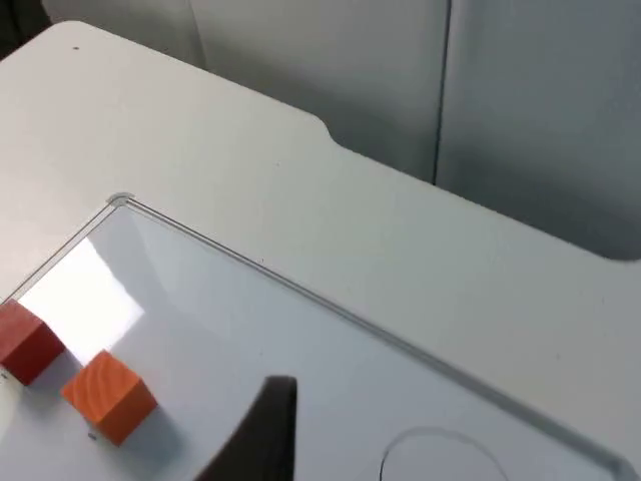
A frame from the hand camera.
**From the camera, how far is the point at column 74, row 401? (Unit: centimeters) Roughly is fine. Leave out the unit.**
51

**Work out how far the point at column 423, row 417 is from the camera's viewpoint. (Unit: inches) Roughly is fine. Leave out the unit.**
21

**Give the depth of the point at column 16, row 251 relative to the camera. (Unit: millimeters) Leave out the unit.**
689

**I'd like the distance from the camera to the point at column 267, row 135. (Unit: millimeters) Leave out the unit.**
778

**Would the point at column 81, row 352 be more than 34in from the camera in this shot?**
no

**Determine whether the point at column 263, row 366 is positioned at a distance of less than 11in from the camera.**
no

